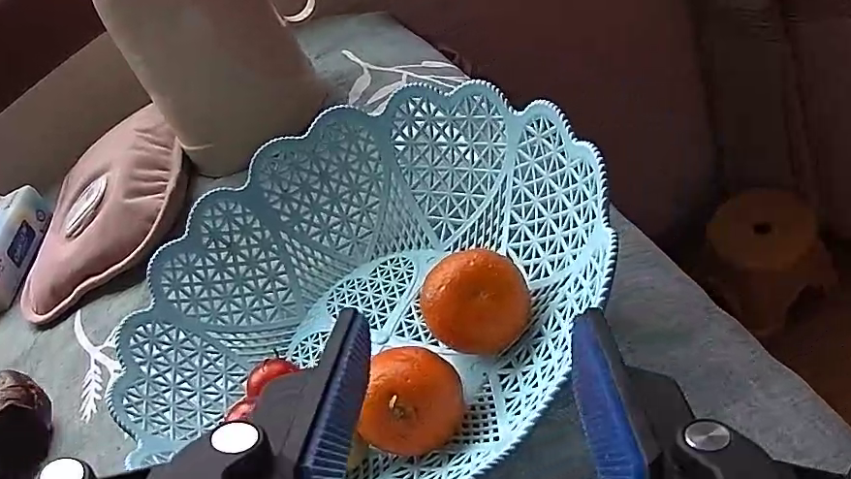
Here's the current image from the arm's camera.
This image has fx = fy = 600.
- The small orange located at (474, 300) stays where it is. Does the blue lattice basket located at (339, 216) need to be moved left or right to reach it?
- right
- Picture-wise, does getting the blue lattice basket located at (339, 216) to the small orange located at (474, 300) require moving it down or up?
- down
- In the robot's view, is the small orange located at (474, 300) narrower than 2 cm? Reply YES or NO.
- NO
